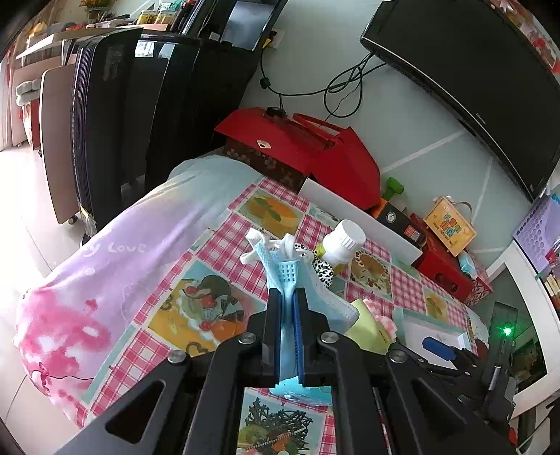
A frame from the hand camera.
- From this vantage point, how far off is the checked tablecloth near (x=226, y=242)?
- 0.333 meters.
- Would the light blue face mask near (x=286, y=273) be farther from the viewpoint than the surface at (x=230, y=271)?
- No.
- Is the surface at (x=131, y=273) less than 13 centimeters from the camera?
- No.
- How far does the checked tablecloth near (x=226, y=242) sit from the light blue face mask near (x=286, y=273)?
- 0.224 meters.
